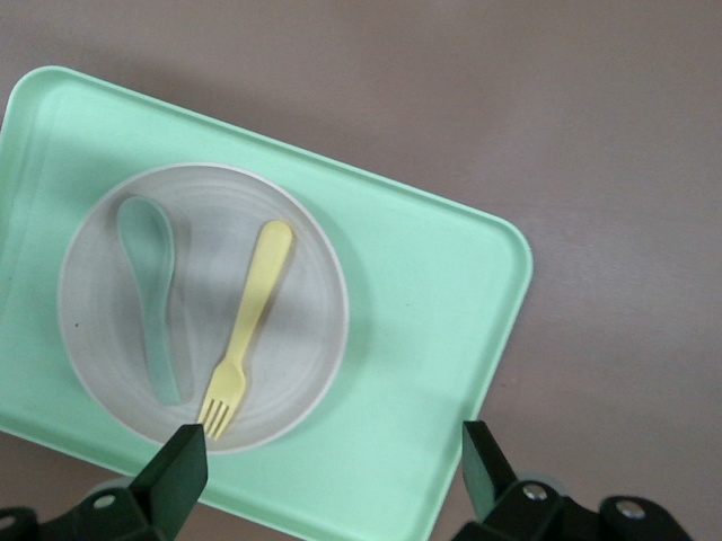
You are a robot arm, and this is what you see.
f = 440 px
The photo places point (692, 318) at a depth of 0.302 metres.
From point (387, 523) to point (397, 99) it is 0.305 metres.
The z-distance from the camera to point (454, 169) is 0.300 metres.
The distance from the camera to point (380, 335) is 0.310 metres.
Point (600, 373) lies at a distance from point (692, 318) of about 0.073 metres.
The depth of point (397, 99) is 0.298 metres.
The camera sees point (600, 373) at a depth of 0.308 metres.
